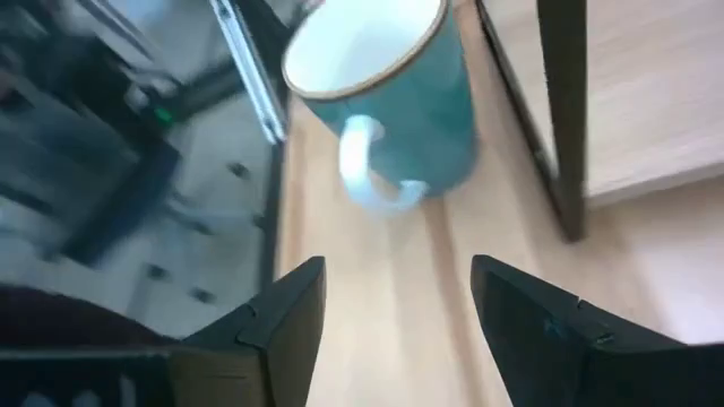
Looking down the gripper's axis, how far ahead of the tips is the teal mug located at (376, 72)? Answer in cm. Number only.
8.0
In camera terms, does the TCP go up or down to point at the teal mug located at (376, 72)?
up
The teal mug located at (376, 72) sideways from the fingers: how far? Answer in cm. Number only. Positive means left.
+0.5
